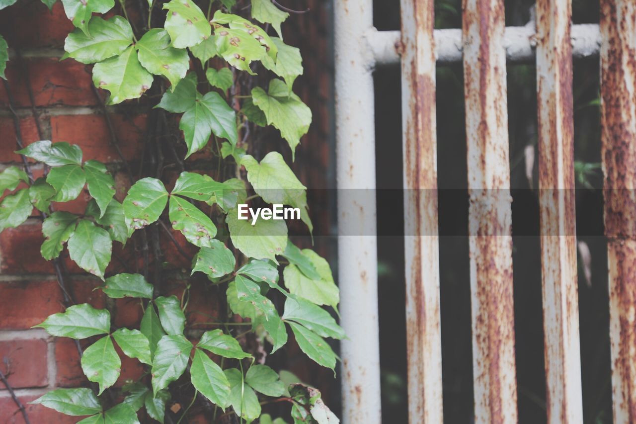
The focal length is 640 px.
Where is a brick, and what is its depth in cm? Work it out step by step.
Location: (100, 135)
Opposite edges: (51, 129), (143, 139)
Size in the image = sqrt((143 - 51)^2 + (139 - 129)^2) = 93 px
Real size ≈ 13.0 cm
Depth = focal length * real size / size in the image = 640 * 13.0 / 93 = 89.5 cm
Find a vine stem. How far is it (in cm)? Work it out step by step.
Location: (222, 323)
Opposite edges: (193, 324), (251, 323)
Size in the image = sqrt((251 - 193)^2 + (324 - 323)^2) = 58 px
Real size ≈ 8.0 cm
Depth = focal length * real size / size in the image = 640 * 8.0 / 58 = 88.3 cm
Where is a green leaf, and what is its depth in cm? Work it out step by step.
Location: (277, 183)
Opposite edges: (245, 154), (313, 225)
Size in the image = sqrt((313 - 245)^2 + (225 - 154)^2) = 98 px
Real size ≈ 12.7 cm
Depth = focal length * real size / size in the image = 640 * 12.7 / 98 = 82.9 cm
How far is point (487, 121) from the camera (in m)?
0.97
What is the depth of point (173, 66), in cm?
77.0
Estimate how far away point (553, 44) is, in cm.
97.5
